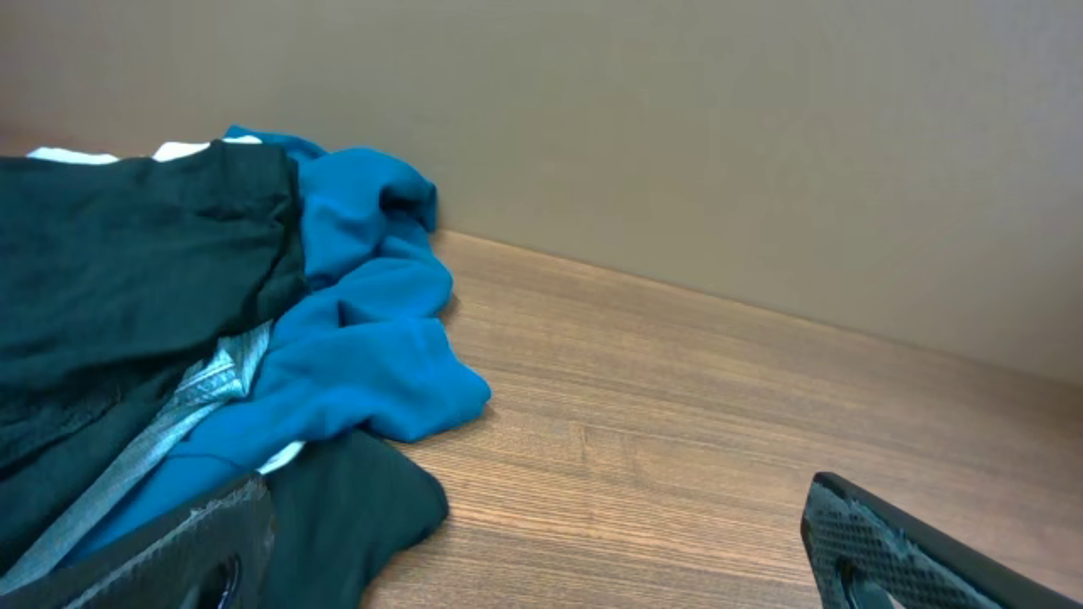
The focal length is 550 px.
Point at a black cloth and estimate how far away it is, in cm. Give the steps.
Pixel: (359, 501)
Endpoints: (278, 470), (376, 573)
Apparent span = sqrt((376 - 278)^2 + (573 - 470)^2) = 142 px
True span: about 6.8 cm
Distance from the camera = focal length * true span / apparent span = 550 * 6.8 / 142 = 26.3 cm
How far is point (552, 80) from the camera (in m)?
0.528
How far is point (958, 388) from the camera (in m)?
0.627
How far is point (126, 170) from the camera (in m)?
0.414
